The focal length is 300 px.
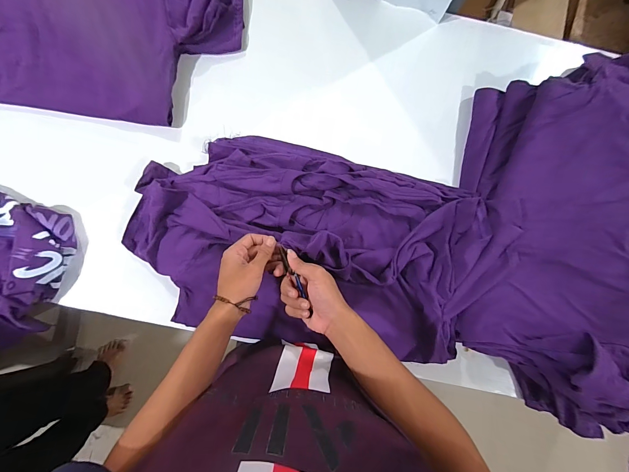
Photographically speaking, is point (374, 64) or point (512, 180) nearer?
point (512, 180)

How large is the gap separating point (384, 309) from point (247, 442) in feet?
1.197

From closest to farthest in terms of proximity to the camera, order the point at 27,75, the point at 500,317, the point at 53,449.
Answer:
the point at 500,317 → the point at 27,75 → the point at 53,449

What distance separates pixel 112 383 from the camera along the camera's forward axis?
1276 millimetres

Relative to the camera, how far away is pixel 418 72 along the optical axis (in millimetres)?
656

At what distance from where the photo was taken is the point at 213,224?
529 millimetres

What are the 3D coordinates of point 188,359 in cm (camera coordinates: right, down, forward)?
(-16.6, 16.2, 39.1)

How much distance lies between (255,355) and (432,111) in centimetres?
60.2

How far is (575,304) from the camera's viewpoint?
0.506 metres

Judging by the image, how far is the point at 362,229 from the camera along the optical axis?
585mm

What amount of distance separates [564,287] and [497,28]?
1.941ft

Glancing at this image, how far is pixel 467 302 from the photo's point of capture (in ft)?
1.805

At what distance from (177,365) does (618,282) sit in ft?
2.339

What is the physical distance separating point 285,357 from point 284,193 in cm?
29.1

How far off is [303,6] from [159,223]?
549mm

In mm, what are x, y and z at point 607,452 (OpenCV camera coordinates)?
(1244, 921, 1265)

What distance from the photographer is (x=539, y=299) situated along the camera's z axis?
52.5 cm

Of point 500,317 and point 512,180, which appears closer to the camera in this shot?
point 500,317

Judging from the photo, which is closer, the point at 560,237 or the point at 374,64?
the point at 560,237

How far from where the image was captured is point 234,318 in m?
0.431

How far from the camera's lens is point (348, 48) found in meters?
0.643

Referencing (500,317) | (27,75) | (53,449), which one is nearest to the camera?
(500,317)

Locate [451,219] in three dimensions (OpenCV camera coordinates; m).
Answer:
(0.262, -0.032, 0.568)
